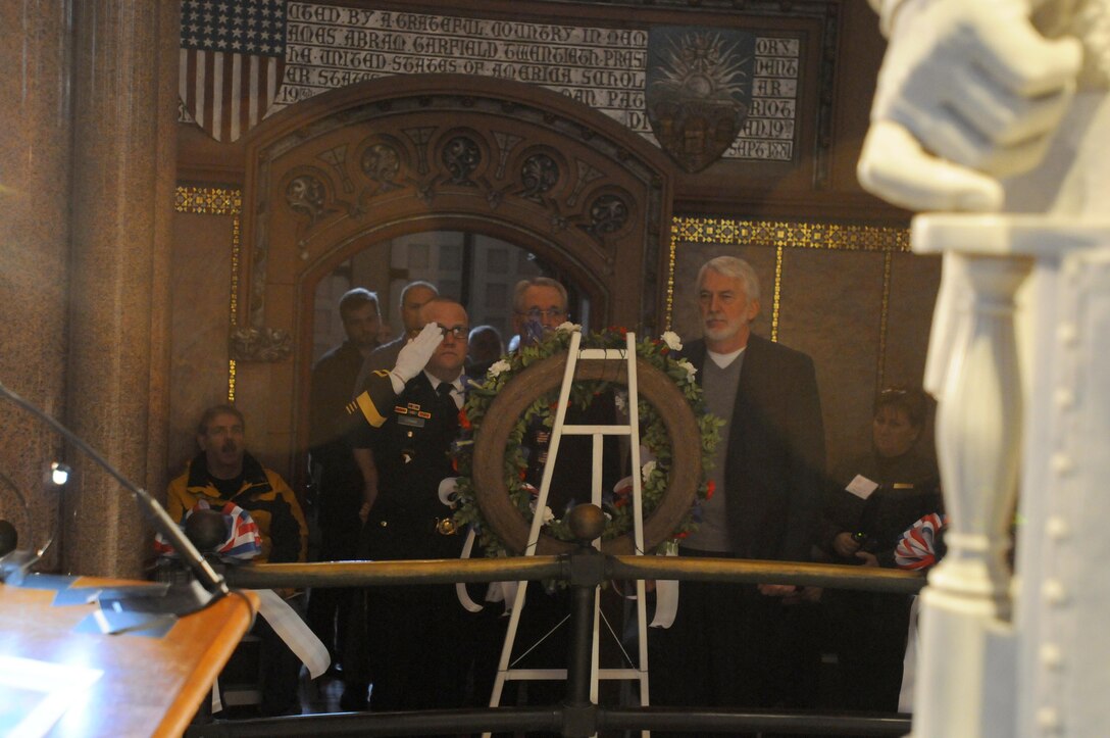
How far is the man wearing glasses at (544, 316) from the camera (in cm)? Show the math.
Edges: (532, 277), (532, 343)
Physical size ~ 31.3 cm
Size in the image = 343 - 277 = 66 px
Focal length ~ 1360 px
Distance = focal length * physical size / size in the image = 1360 * 31.3 / 66 = 645.0 cm
